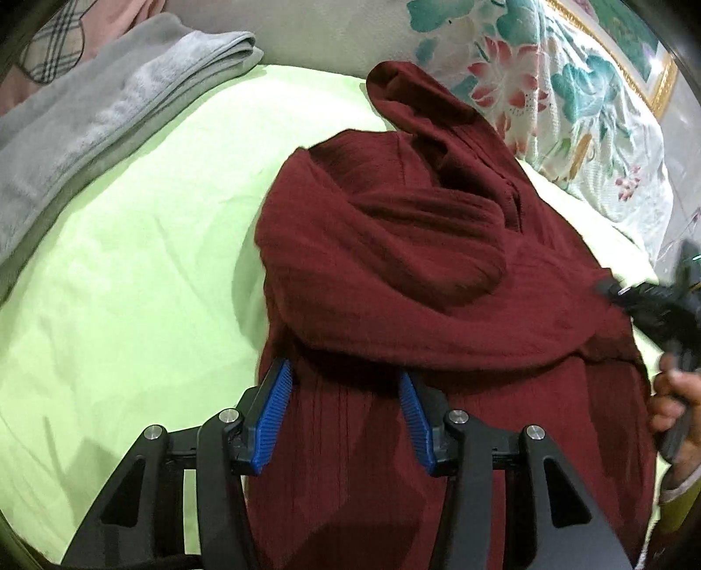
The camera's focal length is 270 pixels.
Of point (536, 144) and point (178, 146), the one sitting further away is point (536, 144).
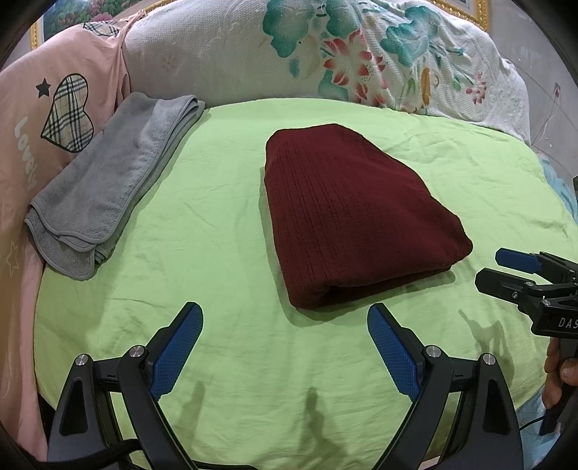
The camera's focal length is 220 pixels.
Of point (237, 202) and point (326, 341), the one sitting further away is point (237, 202).
